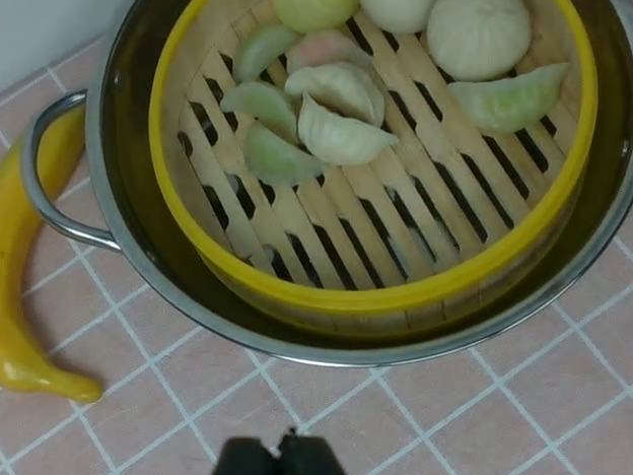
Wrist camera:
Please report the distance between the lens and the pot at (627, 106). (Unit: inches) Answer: approx. 17.5 in
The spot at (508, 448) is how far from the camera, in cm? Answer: approx. 44.8 cm
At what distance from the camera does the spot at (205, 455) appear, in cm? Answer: approx. 45.8 cm
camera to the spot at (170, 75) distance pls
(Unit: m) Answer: approx. 0.480 m
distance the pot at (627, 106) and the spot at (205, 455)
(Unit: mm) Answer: approx. 265 mm
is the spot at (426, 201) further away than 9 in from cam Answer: yes
